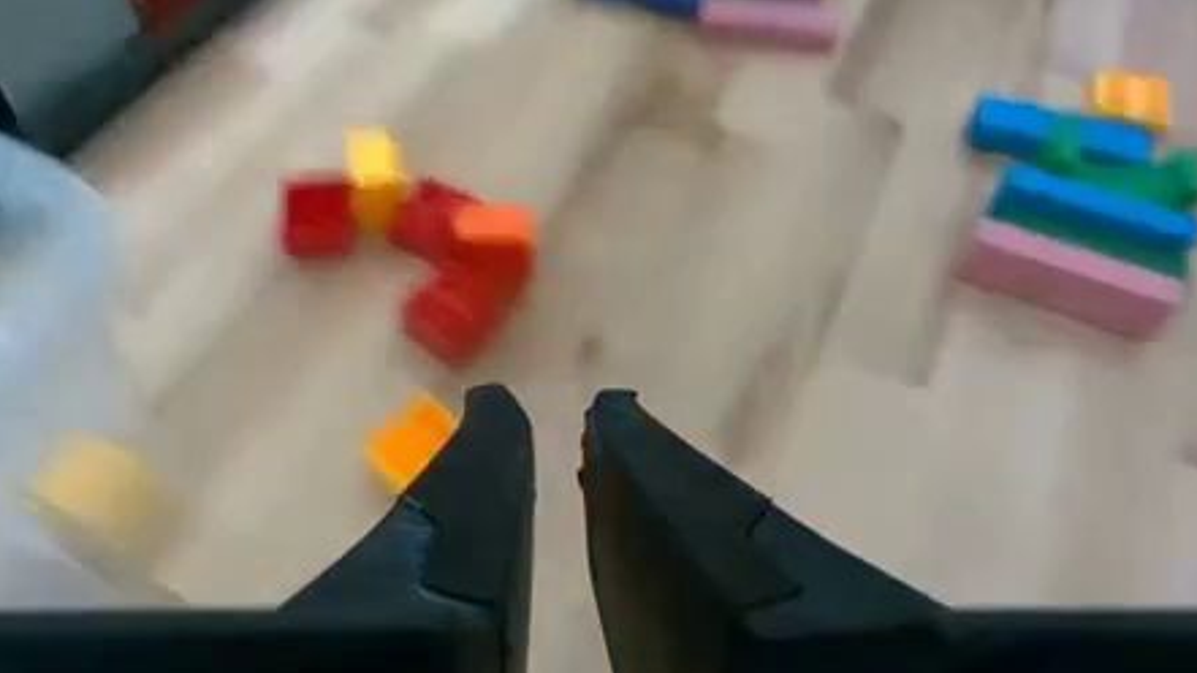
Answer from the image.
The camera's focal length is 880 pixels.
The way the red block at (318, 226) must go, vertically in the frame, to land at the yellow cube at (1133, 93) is up.
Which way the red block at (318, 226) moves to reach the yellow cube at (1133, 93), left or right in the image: right.
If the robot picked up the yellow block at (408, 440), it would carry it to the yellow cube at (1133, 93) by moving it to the right in the frame.
